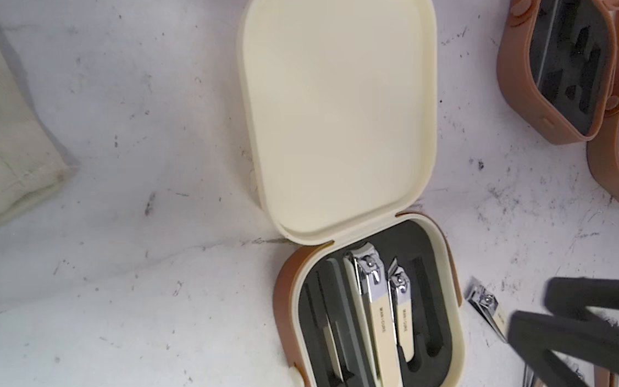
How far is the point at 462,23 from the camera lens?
275 mm

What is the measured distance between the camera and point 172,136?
165 millimetres

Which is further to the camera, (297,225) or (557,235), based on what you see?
(557,235)

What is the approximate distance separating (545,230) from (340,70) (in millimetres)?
229

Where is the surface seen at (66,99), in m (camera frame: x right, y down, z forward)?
(-0.097, -0.035, 0.145)

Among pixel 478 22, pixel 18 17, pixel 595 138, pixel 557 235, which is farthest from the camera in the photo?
pixel 595 138

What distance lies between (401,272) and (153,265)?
0.132 meters

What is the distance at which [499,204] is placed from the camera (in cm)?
28.3

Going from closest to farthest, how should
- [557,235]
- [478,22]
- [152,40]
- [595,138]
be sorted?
[152,40], [478,22], [557,235], [595,138]

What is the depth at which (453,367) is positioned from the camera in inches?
8.84

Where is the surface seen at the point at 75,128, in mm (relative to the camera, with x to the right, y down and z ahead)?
(-95, -24, 145)

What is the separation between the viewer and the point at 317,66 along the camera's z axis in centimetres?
17.6

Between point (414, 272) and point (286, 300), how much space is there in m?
0.085

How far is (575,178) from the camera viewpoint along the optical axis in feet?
1.113

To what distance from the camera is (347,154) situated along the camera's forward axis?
7.44 inches

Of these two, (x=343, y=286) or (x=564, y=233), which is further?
(x=564, y=233)

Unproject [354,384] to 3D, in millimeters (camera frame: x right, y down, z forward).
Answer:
(23, 95, 190)

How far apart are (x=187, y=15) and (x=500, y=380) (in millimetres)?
296

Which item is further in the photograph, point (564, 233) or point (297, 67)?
point (564, 233)

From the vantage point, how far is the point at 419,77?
0.207 meters

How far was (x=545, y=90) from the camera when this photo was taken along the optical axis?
0.298 m

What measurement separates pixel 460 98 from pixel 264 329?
0.195 metres

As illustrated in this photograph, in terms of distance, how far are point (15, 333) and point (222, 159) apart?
0.351ft
